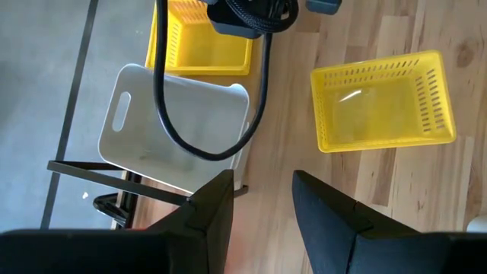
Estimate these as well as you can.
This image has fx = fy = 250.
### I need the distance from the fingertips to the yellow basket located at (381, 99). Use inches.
12.3

